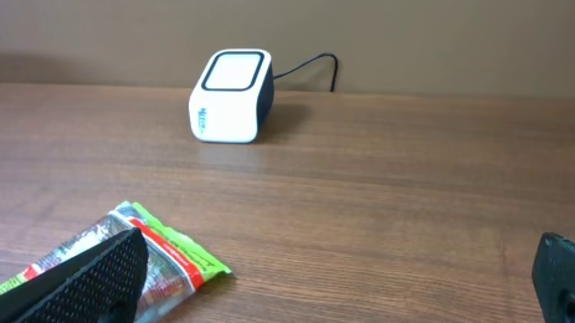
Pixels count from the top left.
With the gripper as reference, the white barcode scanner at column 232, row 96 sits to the left.
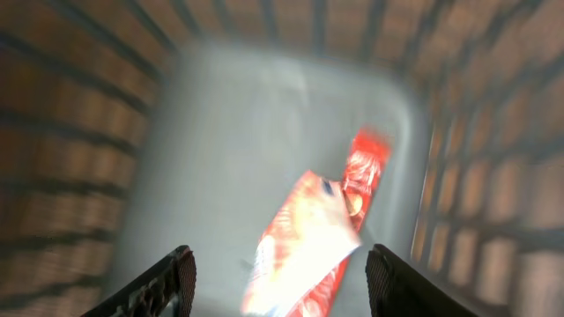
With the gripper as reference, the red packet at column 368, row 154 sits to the right.
